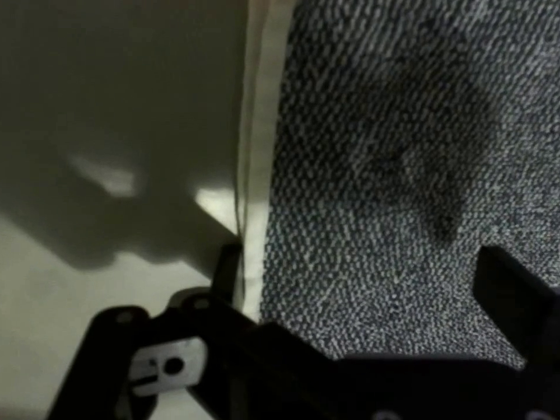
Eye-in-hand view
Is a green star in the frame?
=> no
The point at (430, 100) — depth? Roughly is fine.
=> 143 millimetres
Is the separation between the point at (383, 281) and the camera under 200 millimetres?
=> yes
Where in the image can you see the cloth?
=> (375, 192)
